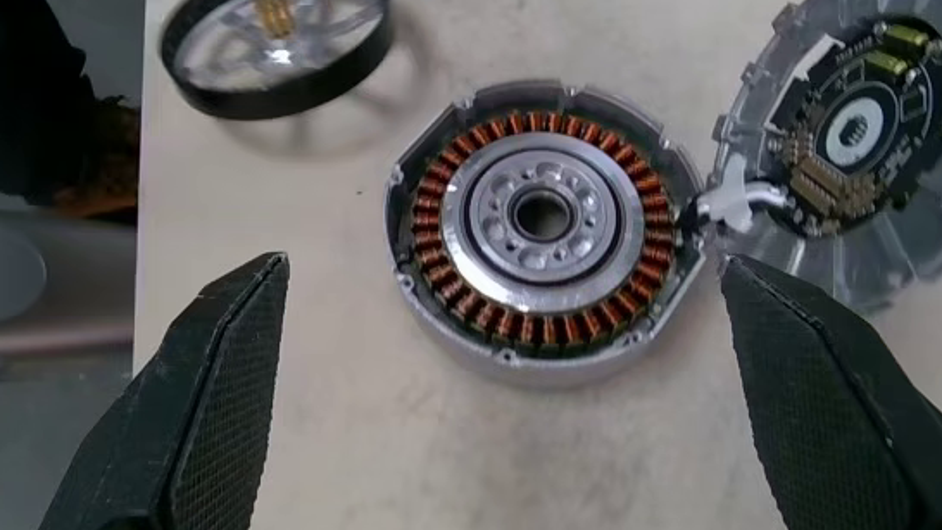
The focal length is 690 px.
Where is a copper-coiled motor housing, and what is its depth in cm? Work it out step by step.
Position in the image: (544, 263)
Opposite edges: (433, 124), (656, 336)
Apparent size = √((656 − 433)² + (336 − 124)²) = 308 px
Real size ≈ 8.9 cm
Distance from the camera = focal length × real size ÷ apparent size = 690 × 8.9 ÷ 308 = 19.9 cm
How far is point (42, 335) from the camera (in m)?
0.375
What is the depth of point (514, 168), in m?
0.204
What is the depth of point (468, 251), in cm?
19.2
